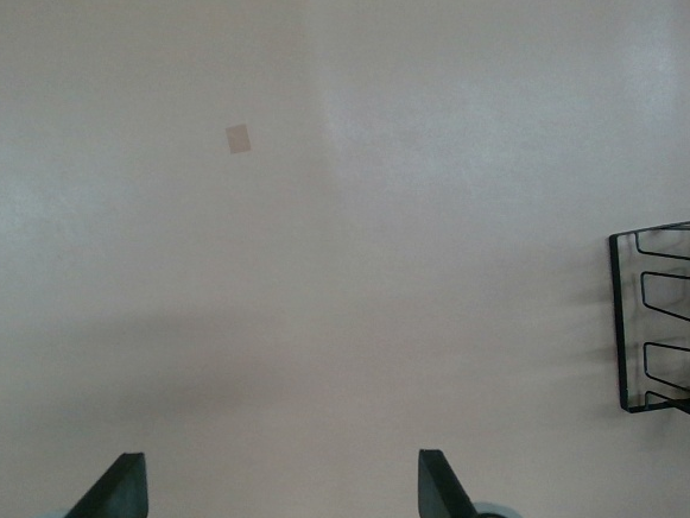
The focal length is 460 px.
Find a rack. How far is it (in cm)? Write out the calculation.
Position in the image: (649, 257)
Edge pixels: (649, 227), (649, 410)
Apparent size = 410 − 227 = 183 px
True size ≈ 23.0 cm
Depth = focal length × true size ÷ apparent size = 460 × 23.0 ÷ 183 = 57.8 cm
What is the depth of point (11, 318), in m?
0.546
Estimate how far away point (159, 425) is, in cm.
56.8
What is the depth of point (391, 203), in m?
0.539
